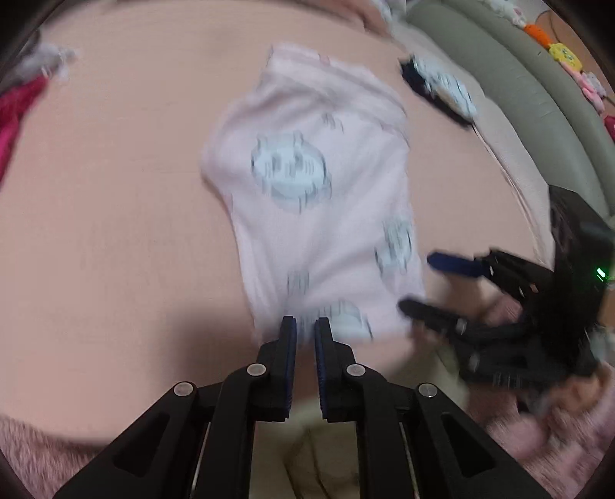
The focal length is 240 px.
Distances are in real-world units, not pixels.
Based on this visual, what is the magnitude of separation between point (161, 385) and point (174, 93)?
23.2 centimetres

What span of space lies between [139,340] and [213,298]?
0.052m

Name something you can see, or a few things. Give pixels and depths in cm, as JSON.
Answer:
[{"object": "pale pink printed garment", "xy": [318, 200], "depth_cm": 13.7}, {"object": "pink bed", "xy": [115, 191], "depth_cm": 11.4}, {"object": "peach bed", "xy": [115, 230], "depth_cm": 10.9}]

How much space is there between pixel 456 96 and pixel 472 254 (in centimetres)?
38.1

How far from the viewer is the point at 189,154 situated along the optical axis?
0.468ft

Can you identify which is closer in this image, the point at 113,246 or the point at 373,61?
the point at 113,246

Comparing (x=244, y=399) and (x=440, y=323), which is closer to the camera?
(x=244, y=399)

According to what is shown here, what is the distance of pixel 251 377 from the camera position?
70 millimetres

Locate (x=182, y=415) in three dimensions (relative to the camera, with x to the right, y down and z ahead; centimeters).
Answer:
(-3.6, 4.7, 5.0)

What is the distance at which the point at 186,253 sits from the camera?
0.410 ft

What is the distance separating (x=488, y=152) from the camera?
0.434 meters

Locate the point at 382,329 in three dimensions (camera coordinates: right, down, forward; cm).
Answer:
(5.1, 4.9, 14.5)

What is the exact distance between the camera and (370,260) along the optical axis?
0.473 feet

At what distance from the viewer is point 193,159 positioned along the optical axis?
14.3cm

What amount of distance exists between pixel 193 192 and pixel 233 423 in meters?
0.133

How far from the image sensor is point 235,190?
5.13 inches

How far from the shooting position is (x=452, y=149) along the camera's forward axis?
0.317 meters

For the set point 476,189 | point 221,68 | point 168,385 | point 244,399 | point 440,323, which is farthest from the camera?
point 476,189
